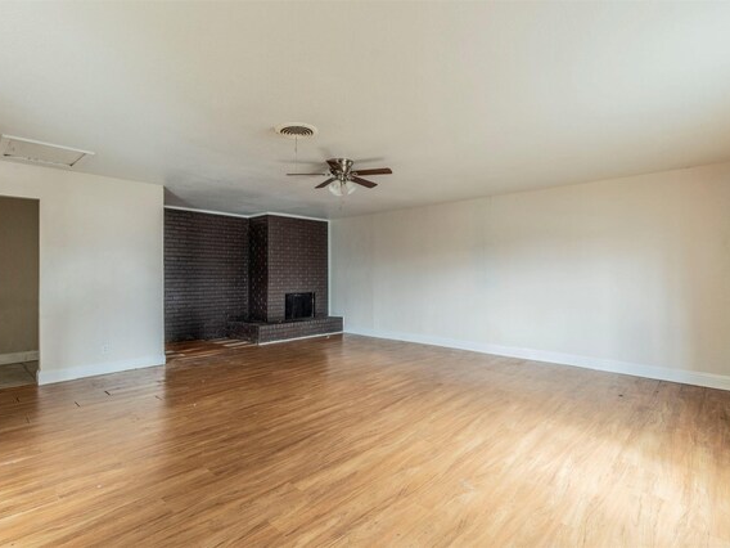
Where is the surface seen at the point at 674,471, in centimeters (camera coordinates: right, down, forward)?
(203, 130, 245)

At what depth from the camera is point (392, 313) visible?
24.6 ft

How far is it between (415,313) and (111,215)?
5.00 metres

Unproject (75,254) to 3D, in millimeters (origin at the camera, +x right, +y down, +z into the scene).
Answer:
(-3550, -245, 4701)

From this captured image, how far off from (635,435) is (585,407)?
2.12 ft

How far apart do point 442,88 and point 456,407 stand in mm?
2804

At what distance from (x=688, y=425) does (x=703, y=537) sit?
1749 millimetres

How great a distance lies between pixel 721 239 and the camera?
165 inches

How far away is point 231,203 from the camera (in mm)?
6707

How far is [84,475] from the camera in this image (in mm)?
2449

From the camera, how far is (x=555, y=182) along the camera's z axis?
16.6ft

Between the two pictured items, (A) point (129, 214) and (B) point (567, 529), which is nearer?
(B) point (567, 529)

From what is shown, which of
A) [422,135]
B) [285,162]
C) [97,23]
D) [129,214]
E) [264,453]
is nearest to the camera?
[97,23]

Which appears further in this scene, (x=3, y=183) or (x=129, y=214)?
(x=129, y=214)

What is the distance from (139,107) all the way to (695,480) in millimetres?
4520

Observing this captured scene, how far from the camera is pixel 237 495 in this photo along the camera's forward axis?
2205 millimetres

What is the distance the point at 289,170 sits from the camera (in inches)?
177

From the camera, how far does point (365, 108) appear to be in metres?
2.78

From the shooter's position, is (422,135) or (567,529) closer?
(567,529)

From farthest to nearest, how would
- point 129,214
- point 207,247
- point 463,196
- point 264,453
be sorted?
point 207,247, point 463,196, point 129,214, point 264,453

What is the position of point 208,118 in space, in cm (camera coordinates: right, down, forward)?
(-122, -121, 299)

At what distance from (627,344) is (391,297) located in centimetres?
396

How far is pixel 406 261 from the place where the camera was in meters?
7.27
